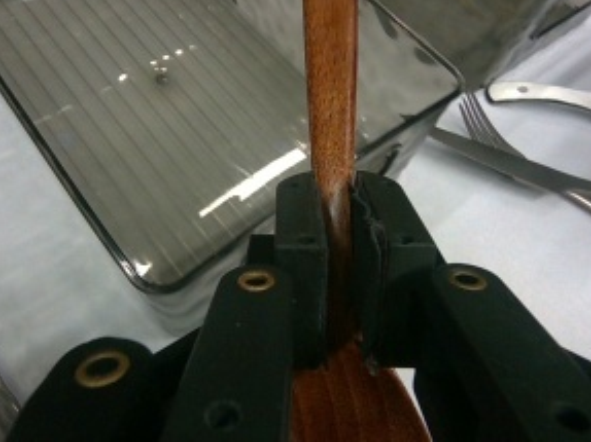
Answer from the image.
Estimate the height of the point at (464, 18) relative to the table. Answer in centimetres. 3.9 cm.
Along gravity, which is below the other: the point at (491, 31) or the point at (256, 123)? The point at (256, 123).
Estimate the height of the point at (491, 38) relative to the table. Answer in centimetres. 4.0 cm.
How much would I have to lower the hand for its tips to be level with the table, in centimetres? 10.7 cm.
